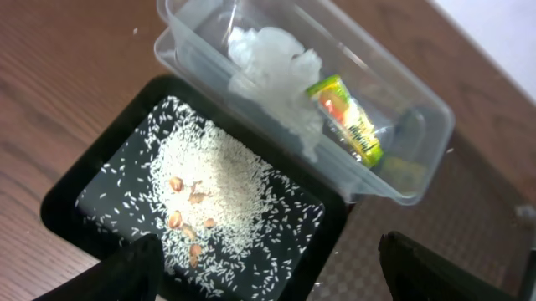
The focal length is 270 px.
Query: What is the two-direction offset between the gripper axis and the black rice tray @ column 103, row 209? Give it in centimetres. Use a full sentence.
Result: In the tool frame, pointing the fingers straight at the black rice tray @ column 103, row 209 calls for a shift of 17.5 cm left and 10.8 cm down.
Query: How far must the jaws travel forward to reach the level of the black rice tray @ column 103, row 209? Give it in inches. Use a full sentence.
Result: Projected onto the approach axis, the distance from the fingertips to the black rice tray @ column 103, row 209 comes to 6.2 in.
